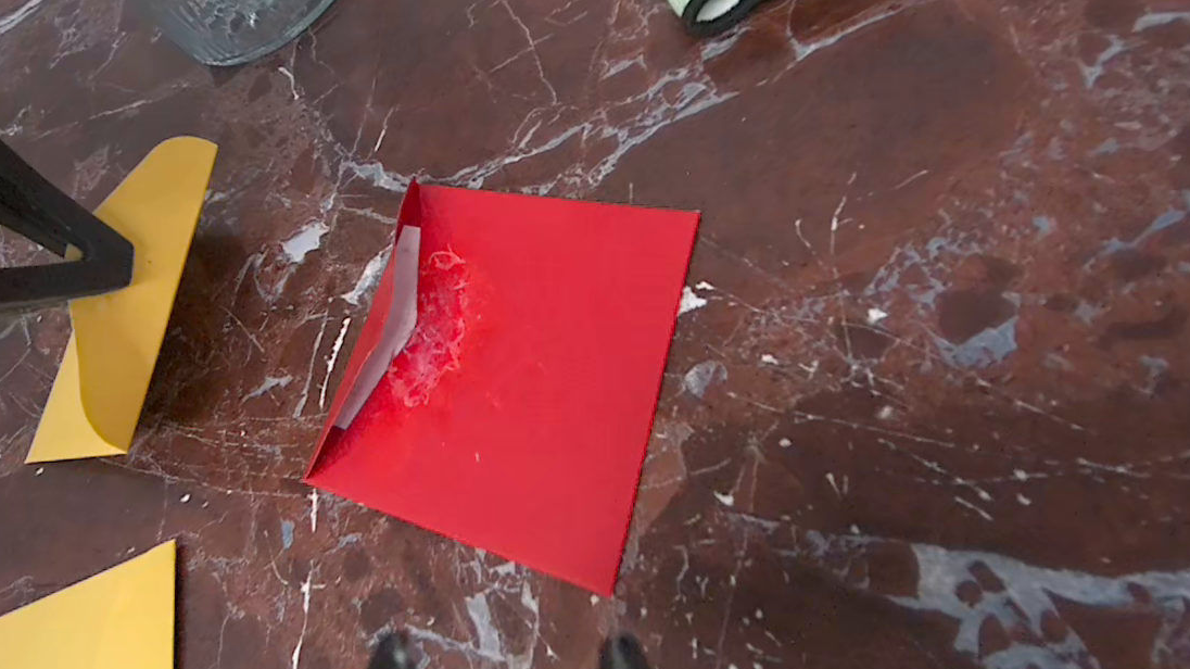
which way does the yellow envelope located at (153, 207) need to move to get to the red paper envelope located at (486, 434)? left or right?
(A) left (B) right
Answer: B
Does the width of the red paper envelope located at (486, 434) exceed 16 cm?
(A) No (B) Yes
Answer: A
Picture-wise, does getting the yellow envelope located at (153, 207) to the red paper envelope located at (486, 434) require moving it down or up?
(A) down (B) up
Answer: A
